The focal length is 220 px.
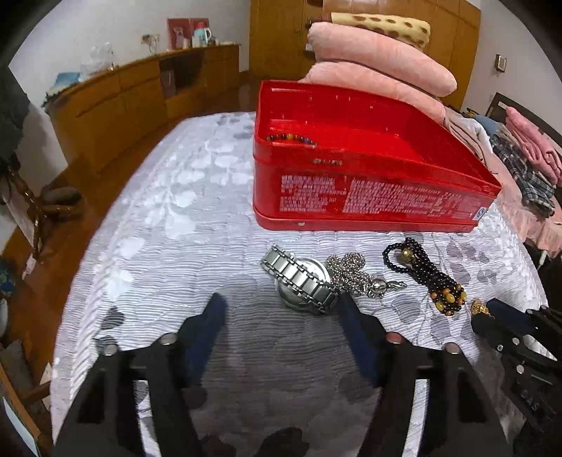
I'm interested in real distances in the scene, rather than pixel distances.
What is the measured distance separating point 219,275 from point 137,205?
0.116 m

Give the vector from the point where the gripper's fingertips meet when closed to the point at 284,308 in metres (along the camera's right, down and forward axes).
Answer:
(0.002, 0.005, -0.008)

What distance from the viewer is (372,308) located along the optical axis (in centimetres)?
12.5

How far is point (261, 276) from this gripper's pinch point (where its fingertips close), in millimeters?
18

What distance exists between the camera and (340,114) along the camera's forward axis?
11.35 inches

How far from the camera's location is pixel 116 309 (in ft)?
0.352

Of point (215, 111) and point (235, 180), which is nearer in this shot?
point (235, 180)

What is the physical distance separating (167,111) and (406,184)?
1.857 metres

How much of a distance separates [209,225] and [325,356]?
0.122 meters

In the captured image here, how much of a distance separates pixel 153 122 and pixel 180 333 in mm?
1762

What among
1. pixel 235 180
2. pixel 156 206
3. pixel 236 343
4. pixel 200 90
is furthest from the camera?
pixel 200 90

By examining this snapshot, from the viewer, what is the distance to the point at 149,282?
4.88 inches

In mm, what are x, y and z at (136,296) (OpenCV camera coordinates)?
(-96, 38, 116)

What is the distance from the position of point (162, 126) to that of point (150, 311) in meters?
1.809

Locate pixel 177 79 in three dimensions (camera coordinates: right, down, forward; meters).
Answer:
(-1.002, -1.548, 1.475)

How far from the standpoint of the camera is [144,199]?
0.567 ft

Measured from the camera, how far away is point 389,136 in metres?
0.306

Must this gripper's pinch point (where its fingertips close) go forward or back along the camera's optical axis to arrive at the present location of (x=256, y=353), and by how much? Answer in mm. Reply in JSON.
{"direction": "back", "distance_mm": 26}

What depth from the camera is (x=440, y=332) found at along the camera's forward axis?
4.36 inches

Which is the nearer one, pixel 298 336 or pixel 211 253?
pixel 298 336

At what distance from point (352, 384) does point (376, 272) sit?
7.9 centimetres

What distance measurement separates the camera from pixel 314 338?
0.365 feet

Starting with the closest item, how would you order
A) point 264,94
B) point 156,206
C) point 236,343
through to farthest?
point 236,343, point 156,206, point 264,94

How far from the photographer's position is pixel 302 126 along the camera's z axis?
290 millimetres

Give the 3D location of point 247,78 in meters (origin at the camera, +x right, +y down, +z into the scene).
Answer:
(-0.542, -2.553, 2.709)

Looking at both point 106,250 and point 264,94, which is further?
point 264,94

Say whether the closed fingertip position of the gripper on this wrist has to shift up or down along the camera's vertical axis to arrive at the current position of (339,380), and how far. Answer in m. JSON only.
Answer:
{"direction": "down", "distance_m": 0.042}
